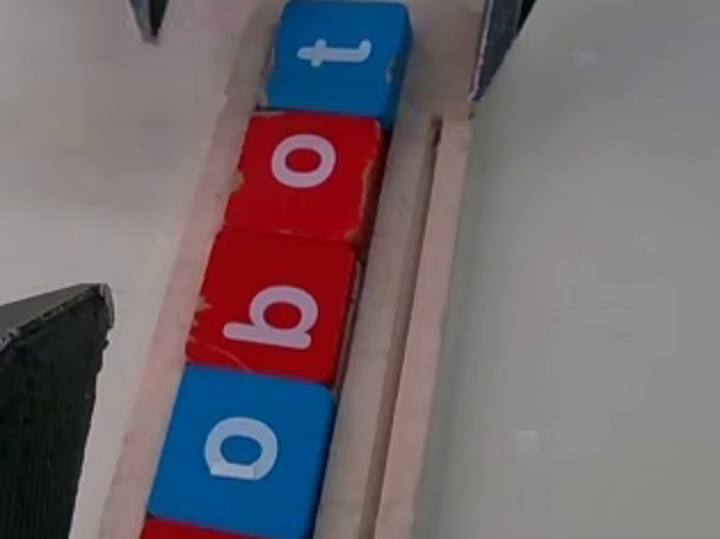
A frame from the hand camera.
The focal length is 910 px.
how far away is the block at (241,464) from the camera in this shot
17.3 cm
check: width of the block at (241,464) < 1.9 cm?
Nope
